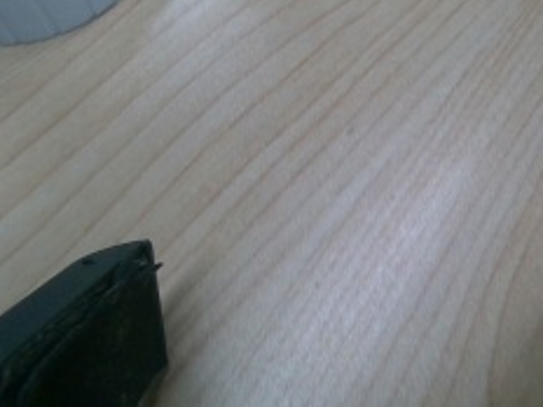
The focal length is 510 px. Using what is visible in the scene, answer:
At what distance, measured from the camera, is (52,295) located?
0.068m

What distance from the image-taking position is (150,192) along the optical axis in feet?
0.384

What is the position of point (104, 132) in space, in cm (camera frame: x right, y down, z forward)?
(-3.9, -1.7, 12.8)

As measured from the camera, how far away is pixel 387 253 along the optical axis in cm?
10.1

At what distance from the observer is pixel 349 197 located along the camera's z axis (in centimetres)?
10.9

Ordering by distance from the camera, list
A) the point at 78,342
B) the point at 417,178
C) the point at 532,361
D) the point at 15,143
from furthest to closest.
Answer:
the point at 15,143 > the point at 417,178 > the point at 532,361 > the point at 78,342

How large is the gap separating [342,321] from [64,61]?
0.328 feet

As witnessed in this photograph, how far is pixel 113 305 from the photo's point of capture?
7.2 centimetres

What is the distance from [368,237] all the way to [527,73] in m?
0.062

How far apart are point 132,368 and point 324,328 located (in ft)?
0.116

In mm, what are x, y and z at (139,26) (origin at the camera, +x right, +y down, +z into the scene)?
(-34, -47, 146)

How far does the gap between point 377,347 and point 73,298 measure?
0.171ft

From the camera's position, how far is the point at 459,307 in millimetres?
93

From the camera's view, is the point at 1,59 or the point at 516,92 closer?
the point at 516,92

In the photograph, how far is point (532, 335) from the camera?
0.087 meters

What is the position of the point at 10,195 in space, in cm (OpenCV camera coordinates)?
(-5.6, -0.2, 12.2)

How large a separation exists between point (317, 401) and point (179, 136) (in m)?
0.068

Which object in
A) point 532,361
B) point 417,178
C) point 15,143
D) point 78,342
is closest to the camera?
point 78,342

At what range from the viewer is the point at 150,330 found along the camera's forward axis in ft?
0.265

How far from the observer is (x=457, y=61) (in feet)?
0.409

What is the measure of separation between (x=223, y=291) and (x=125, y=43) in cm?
7.7

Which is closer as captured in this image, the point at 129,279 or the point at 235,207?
the point at 129,279
